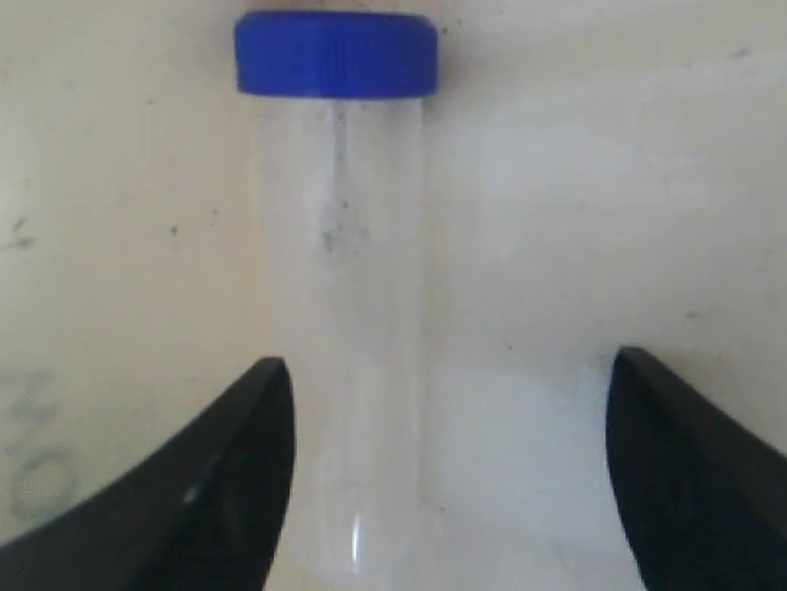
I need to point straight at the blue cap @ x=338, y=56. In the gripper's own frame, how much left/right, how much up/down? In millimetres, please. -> The alignment correction needed for the blue cap @ x=338, y=56 in the gripper's frame is 16 millimetres to the left and 57 millimetres up.
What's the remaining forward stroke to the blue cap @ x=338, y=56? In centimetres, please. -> I'd say 0.5 centimetres.
